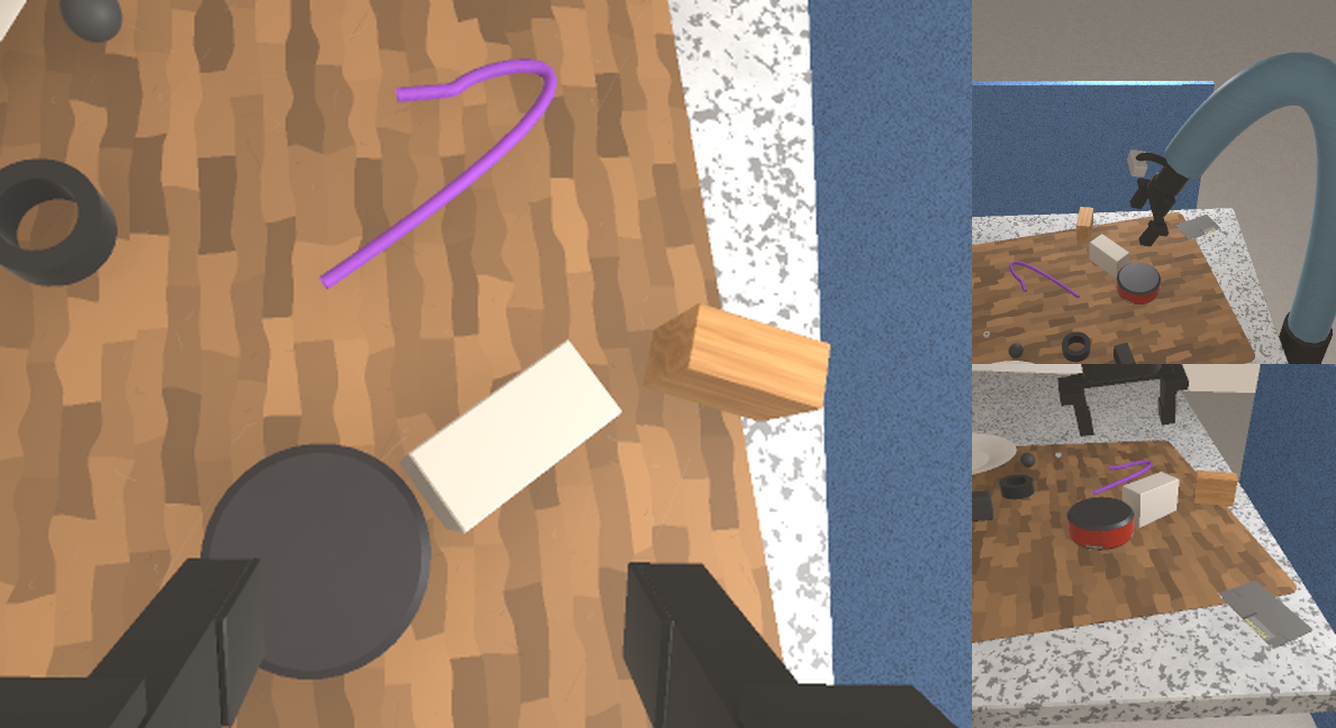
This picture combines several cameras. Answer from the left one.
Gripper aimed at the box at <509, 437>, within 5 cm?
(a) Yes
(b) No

a

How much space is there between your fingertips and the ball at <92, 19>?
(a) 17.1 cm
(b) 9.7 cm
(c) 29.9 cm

c

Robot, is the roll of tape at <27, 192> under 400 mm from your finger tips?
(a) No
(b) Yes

b

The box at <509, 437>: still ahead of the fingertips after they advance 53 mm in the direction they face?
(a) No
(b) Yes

b

